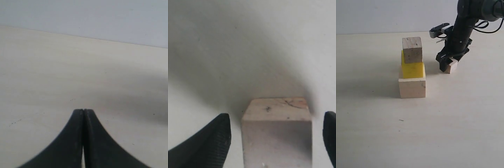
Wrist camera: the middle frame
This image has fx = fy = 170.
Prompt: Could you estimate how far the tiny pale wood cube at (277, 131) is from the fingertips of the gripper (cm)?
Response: 2.2

